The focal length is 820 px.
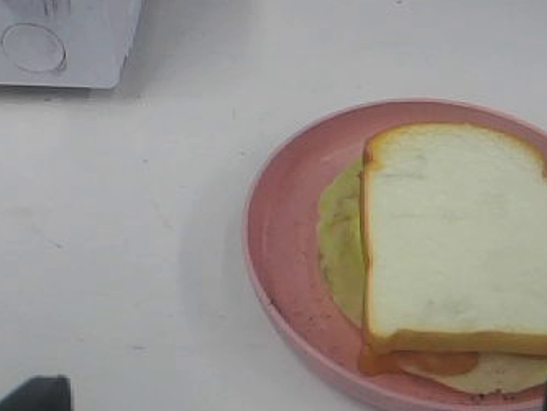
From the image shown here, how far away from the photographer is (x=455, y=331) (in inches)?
14.16

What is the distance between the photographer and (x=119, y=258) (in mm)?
453

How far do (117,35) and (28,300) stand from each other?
16.8cm

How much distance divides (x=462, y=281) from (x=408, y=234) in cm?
3.6

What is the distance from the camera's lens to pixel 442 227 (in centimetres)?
39.9

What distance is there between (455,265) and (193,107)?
22.3 cm

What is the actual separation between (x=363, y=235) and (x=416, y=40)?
0.236 meters

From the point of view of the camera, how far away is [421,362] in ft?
1.231

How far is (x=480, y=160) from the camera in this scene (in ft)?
1.412

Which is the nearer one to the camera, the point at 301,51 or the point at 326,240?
the point at 326,240

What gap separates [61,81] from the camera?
1.685ft

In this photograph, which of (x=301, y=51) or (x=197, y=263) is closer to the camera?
(x=197, y=263)

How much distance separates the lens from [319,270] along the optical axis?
0.438 meters

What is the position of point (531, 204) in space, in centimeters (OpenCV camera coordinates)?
(13.1, 0.0, 41.3)

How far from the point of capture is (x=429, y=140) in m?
0.438

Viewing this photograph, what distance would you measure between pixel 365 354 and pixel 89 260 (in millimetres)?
164

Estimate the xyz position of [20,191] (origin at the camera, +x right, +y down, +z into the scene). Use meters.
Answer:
(-0.146, -0.008, 0.484)

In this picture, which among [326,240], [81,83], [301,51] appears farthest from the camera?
[301,51]

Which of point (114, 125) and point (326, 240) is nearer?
point (326, 240)

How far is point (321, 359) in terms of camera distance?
0.376 metres

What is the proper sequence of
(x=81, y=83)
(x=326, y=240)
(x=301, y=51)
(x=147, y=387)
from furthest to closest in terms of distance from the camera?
(x=301, y=51) → (x=81, y=83) → (x=326, y=240) → (x=147, y=387)

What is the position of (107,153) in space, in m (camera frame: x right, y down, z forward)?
(-0.101, -0.031, 0.505)

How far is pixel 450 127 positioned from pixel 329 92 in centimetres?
12.2
